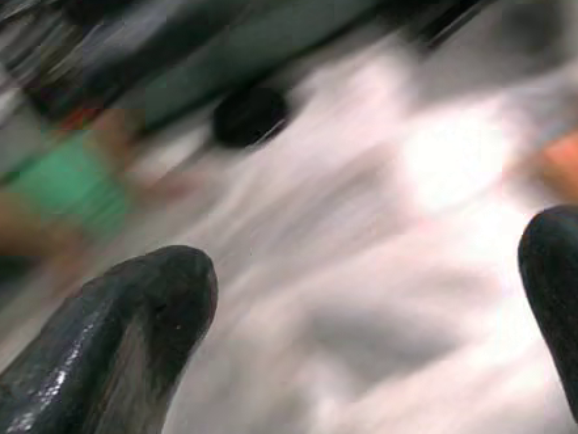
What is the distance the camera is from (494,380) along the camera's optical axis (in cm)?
80.6

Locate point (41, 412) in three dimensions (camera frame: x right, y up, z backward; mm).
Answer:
(-27, -21, -59)

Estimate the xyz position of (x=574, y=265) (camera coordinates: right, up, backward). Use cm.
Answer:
(4.4, -0.8, -7.9)

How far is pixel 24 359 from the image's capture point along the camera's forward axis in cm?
6.6

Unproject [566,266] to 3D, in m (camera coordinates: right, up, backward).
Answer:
(0.044, -0.008, -0.081)

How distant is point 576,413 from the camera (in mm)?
83

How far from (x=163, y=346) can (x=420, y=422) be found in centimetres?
82.9

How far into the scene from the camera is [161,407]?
0.287ft

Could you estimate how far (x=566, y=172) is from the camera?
36.33 inches

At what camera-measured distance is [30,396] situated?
6.1cm

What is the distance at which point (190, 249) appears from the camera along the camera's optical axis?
0.101 m

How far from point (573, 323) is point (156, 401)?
6.7cm

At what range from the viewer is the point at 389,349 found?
92.4cm

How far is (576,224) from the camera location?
3.34 inches
